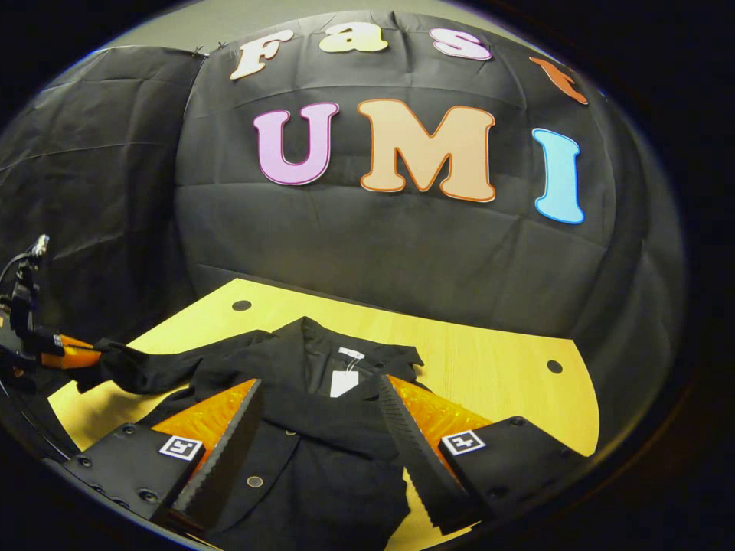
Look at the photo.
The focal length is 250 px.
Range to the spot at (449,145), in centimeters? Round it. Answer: Roughly 55 centimeters.
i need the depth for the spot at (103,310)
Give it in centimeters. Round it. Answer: About 47 centimeters.
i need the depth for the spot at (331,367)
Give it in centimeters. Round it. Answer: It's about 44 centimeters away.
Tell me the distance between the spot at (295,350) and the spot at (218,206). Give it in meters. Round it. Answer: About 0.68 meters.
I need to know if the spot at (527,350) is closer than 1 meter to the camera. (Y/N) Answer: Y
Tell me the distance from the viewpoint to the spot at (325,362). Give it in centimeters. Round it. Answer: I'd estimate 45 centimeters.
